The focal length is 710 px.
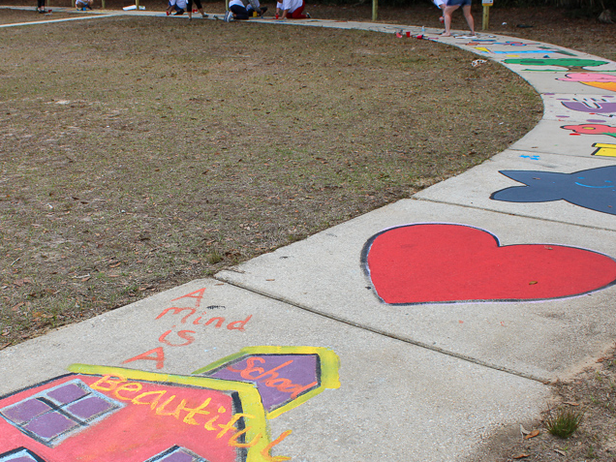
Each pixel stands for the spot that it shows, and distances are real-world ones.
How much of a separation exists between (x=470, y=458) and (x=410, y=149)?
15.2 feet

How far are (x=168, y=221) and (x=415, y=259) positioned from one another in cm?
171

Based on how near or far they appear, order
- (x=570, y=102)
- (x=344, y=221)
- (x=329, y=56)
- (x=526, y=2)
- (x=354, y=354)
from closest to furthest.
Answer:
(x=354, y=354) < (x=344, y=221) < (x=570, y=102) < (x=329, y=56) < (x=526, y=2)

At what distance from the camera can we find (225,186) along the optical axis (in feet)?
18.3

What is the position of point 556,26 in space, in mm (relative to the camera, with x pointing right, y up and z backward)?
(6121, 5050, -18477)

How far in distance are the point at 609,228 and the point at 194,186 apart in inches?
116

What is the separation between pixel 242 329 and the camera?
3221mm

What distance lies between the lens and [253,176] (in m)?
5.83

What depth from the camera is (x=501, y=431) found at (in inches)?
98.0

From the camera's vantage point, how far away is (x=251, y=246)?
4.31 m

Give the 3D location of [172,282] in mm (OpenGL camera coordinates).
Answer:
(-730, -277, -3780)

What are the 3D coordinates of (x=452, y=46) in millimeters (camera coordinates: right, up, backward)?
(2895, 3701, -14829)

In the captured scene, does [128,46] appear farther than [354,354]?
Yes

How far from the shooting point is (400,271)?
12.8 feet

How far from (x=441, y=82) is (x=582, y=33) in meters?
8.03

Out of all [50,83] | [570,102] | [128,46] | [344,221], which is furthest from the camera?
[128,46]

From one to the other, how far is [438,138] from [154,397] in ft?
16.8

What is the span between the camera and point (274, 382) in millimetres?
2790

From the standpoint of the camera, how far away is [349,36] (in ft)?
56.2

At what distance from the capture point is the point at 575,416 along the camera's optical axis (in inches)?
101

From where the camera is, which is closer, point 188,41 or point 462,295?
point 462,295

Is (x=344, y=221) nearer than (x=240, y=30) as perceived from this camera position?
Yes

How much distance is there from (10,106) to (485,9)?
11.8 m
